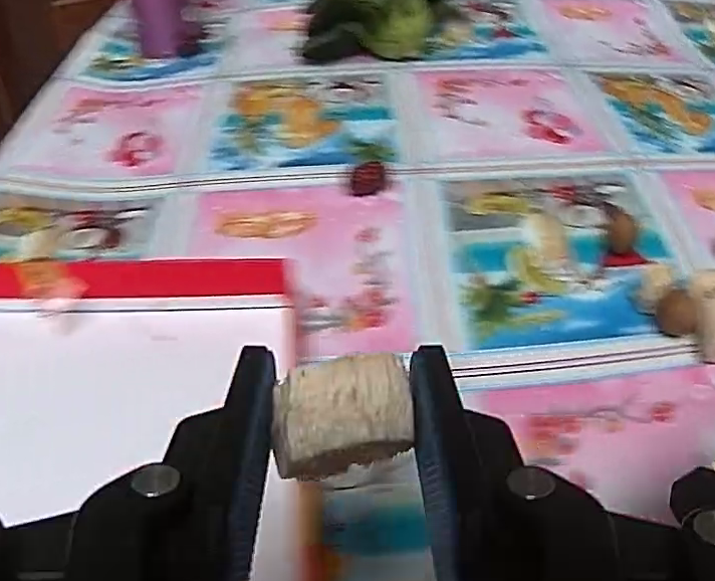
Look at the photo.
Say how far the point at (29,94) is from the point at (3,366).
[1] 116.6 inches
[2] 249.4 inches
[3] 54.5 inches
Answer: 3
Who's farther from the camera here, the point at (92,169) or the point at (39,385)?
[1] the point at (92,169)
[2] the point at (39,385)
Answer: 1
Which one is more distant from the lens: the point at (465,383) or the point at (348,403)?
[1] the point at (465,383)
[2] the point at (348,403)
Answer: 1
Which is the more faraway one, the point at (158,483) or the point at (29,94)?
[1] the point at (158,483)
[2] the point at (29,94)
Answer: 2
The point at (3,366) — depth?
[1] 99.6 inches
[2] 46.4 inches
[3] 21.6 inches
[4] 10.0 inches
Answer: 4
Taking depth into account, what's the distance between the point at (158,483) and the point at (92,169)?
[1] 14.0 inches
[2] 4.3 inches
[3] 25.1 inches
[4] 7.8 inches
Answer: 1
